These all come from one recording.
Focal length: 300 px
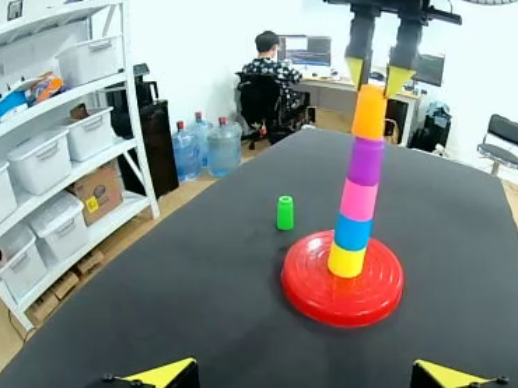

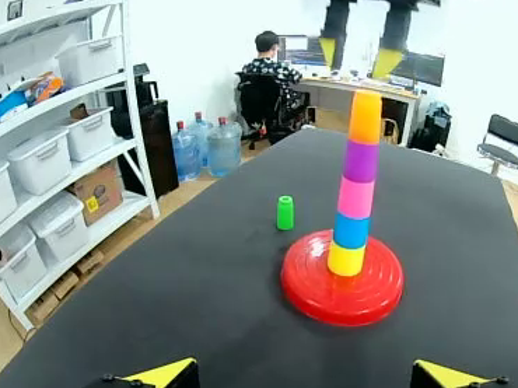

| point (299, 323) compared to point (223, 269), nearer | Point (299, 323) |
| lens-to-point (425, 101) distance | 264.8 cm |
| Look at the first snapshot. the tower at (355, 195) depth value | 31.4 cm |
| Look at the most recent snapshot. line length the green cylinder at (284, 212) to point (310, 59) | 301.4 cm |
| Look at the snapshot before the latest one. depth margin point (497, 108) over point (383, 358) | 201.7 cm |
